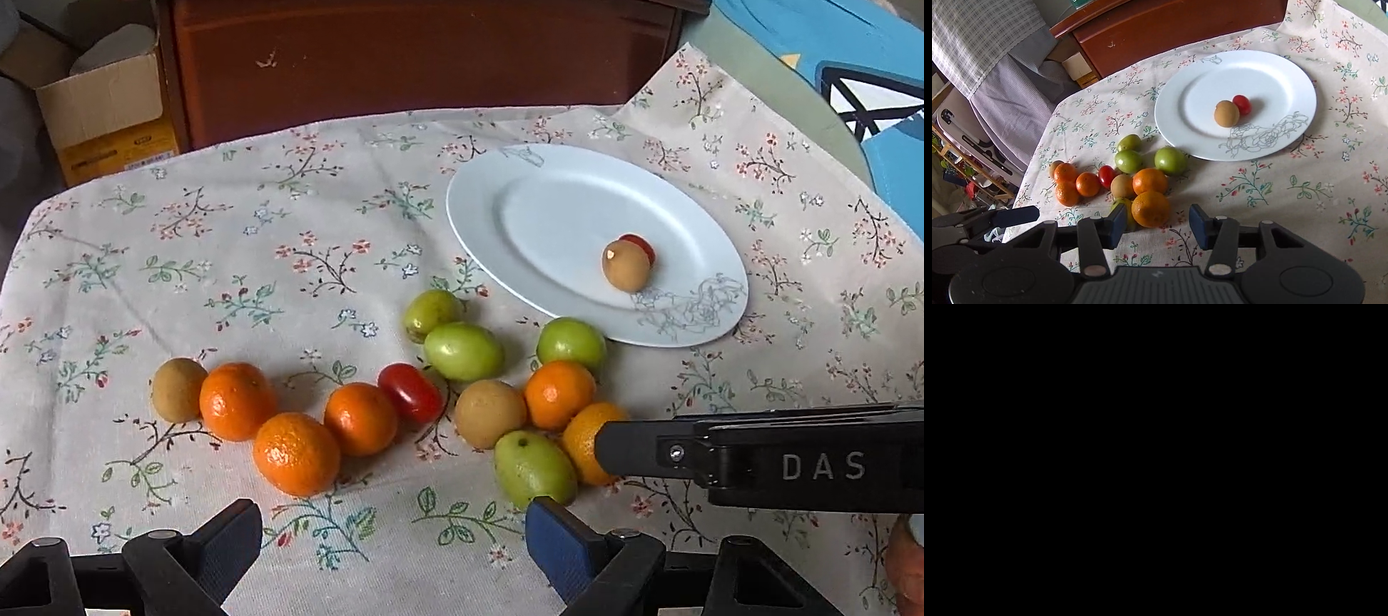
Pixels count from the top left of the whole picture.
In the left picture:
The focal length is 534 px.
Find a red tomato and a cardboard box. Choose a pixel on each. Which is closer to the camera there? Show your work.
Red tomato: at (410, 391), depth ≈ 22.1 cm
Cardboard box: at (108, 115), depth ≈ 41.0 cm
Comparison: 22.1 < 41.0
Closer: red tomato
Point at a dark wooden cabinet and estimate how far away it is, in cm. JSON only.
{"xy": [416, 29], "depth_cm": 33.7}
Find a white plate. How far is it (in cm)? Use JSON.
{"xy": [544, 201], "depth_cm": 33.8}
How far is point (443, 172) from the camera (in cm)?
35.8
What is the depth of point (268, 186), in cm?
33.5
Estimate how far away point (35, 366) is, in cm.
23.4
